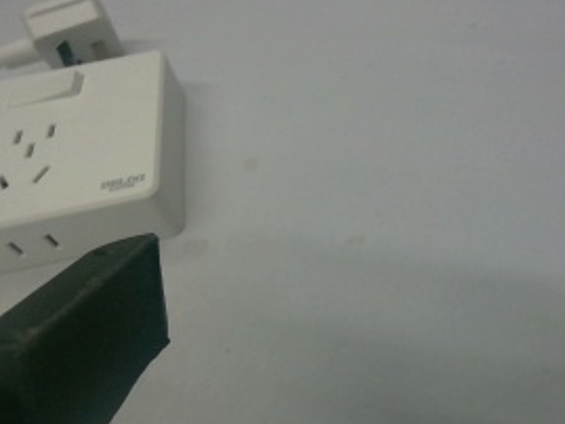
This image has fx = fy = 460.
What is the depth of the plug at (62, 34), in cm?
20.3
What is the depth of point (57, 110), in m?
0.183
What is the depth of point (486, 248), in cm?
15.9
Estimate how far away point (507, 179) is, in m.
0.176
